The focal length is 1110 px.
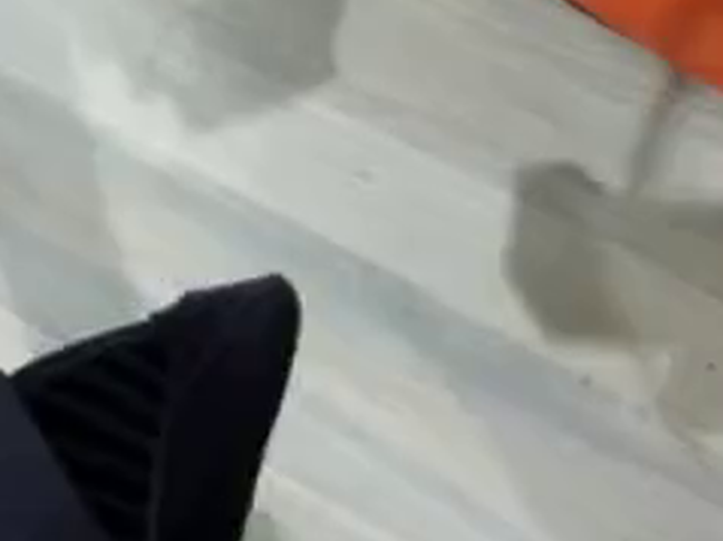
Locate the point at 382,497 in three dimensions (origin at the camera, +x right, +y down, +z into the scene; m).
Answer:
(0.009, 0.084, 0.418)

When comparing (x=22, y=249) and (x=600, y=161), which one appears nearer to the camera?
(x=600, y=161)

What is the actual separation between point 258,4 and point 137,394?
263 mm

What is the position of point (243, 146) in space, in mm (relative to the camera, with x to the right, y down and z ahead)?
(-42, -46, 415)

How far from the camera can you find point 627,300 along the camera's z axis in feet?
1.183

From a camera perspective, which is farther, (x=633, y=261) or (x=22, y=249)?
(x=22, y=249)

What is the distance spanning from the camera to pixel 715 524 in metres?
0.362

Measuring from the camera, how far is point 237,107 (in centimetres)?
41.3

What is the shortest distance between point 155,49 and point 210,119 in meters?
0.033

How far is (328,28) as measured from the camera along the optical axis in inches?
15.36

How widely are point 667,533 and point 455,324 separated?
102 millimetres

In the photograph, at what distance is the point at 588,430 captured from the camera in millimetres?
376

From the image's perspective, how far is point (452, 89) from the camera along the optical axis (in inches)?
14.72

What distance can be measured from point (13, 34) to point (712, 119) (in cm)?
27.2

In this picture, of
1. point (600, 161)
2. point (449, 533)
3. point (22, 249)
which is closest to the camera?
point (600, 161)

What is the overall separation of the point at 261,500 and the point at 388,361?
3.24 inches

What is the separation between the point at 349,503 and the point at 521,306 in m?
0.106

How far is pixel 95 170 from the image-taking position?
44.6cm

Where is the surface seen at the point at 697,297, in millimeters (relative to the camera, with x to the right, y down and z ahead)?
(109, 9, 350)

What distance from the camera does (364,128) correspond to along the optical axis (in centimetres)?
39.2

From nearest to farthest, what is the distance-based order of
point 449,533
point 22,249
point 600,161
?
point 600,161, point 449,533, point 22,249

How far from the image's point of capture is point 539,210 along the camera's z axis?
0.368 metres
